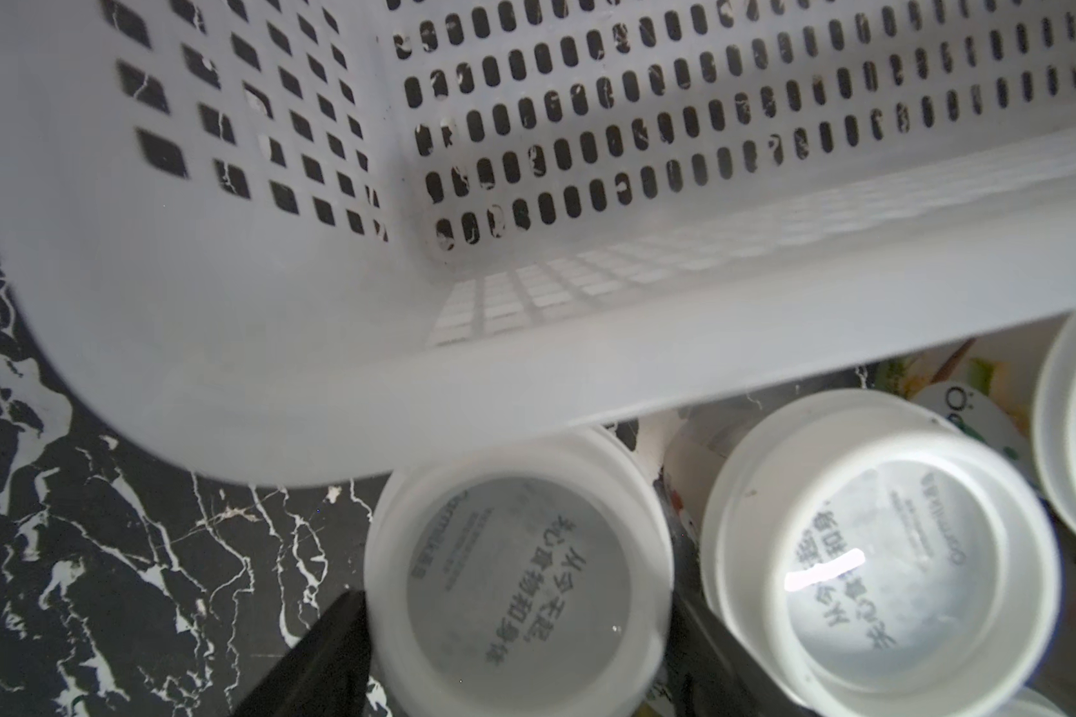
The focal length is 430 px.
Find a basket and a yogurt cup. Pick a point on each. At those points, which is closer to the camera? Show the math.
Basket: at (377, 229), depth ≈ 13.4 cm
Yogurt cup: at (518, 562), depth ≈ 9.3 cm
Depths: 9.3 < 13.4
Closer: yogurt cup
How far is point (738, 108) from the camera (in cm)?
15.4
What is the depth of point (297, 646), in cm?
7.6
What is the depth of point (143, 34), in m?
0.071
